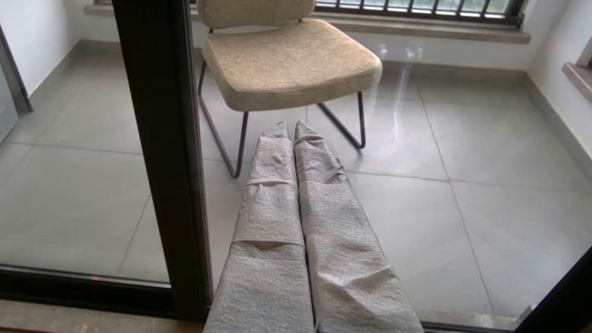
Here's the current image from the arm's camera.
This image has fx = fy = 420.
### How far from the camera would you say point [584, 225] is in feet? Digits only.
5.4

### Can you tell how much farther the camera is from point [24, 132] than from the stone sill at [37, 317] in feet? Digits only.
1.8

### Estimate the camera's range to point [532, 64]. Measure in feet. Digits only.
7.5

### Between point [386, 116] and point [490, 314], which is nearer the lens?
point [490, 314]

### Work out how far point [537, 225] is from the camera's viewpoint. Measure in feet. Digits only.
5.3

